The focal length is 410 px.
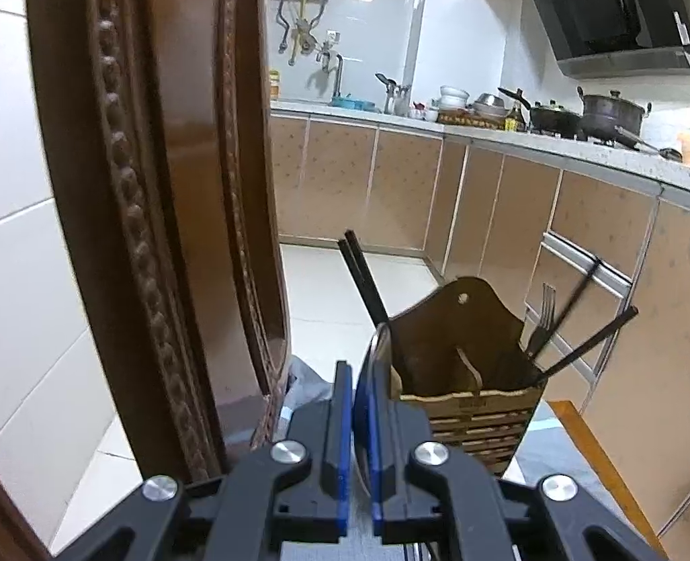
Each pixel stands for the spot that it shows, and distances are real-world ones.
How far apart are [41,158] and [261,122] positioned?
0.468 metres

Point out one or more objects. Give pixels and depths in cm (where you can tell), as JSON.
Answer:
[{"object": "chair", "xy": [168, 175], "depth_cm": 16.4}, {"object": "bench", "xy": [592, 451], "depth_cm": 40.9}, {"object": "wooden utensil holder", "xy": [463, 377], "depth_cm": 33.6}, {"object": "fork", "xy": [541, 321]}, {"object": "thin metal utensil", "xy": [363, 400]}]

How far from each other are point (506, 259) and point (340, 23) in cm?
190.6

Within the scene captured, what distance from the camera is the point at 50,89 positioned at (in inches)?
3.90

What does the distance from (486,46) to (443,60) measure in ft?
0.963

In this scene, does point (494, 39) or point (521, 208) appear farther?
point (494, 39)

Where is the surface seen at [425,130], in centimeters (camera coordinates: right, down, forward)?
(43.4, -81.3, 210.2)

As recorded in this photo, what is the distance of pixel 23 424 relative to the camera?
1.682 feet

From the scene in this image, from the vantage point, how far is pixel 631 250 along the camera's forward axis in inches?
29.42

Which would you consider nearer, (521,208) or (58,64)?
(58,64)

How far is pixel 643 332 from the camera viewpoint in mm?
694

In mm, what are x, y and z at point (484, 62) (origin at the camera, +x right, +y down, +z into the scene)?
(830, -1297, 2120)

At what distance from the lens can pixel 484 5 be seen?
1.979 metres

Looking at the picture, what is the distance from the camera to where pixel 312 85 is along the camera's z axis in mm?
2430

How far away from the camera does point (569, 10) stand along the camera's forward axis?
1.330 metres

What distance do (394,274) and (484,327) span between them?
5.786 feet

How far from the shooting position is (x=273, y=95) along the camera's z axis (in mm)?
2376

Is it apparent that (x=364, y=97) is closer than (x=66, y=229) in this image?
No
